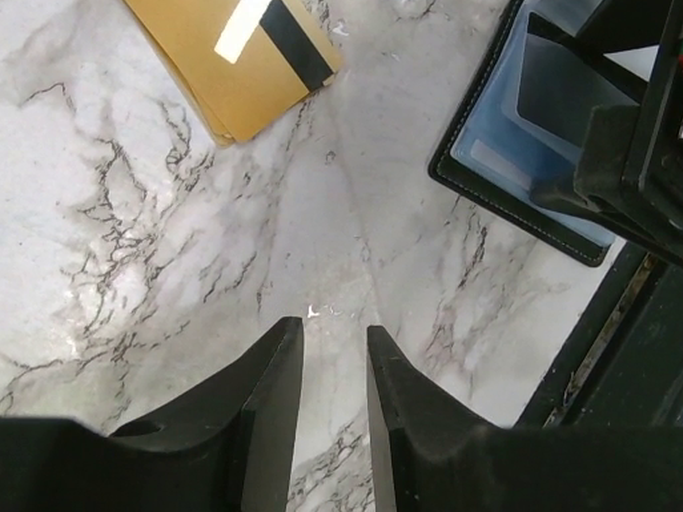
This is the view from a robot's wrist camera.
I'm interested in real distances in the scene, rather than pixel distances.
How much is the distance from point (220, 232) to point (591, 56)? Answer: approx. 180 mm
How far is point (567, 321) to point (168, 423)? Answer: approx. 230 mm
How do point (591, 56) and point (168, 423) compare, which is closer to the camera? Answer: point (168, 423)
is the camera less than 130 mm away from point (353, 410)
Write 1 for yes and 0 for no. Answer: 0
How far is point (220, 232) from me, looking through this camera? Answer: approx. 217 mm
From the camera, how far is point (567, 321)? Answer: approx. 259 mm
